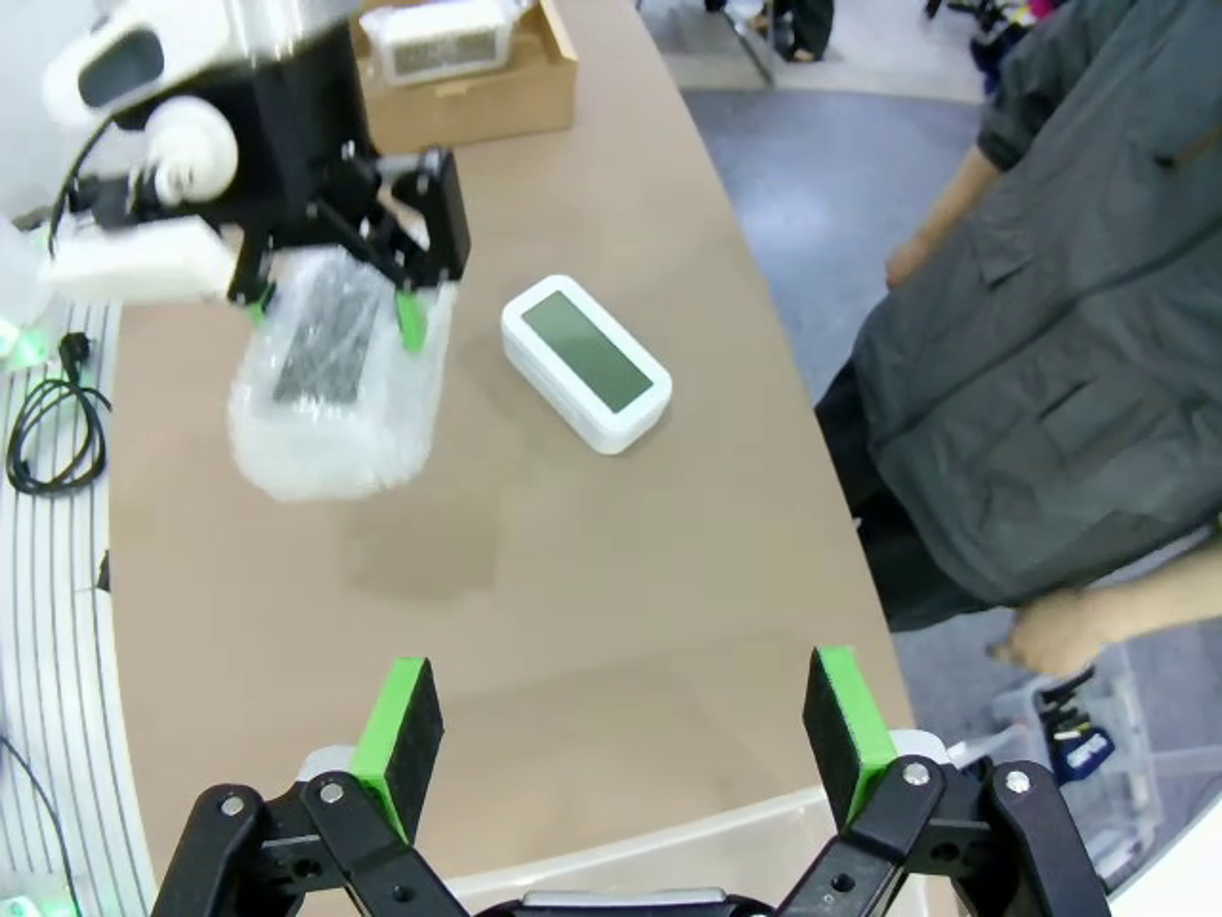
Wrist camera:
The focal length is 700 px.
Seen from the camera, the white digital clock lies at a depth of 0.506m.
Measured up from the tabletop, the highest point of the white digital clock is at 0.047m.
